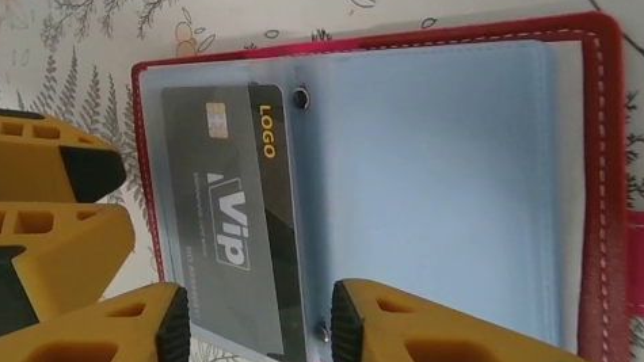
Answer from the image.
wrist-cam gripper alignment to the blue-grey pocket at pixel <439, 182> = right: 0.043 m / up: 0.000 m
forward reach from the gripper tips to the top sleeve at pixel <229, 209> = 0.069 m
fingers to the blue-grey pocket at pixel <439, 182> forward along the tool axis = 0.039 m
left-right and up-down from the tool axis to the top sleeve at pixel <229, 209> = left: 0.009 m / down: 0.030 m
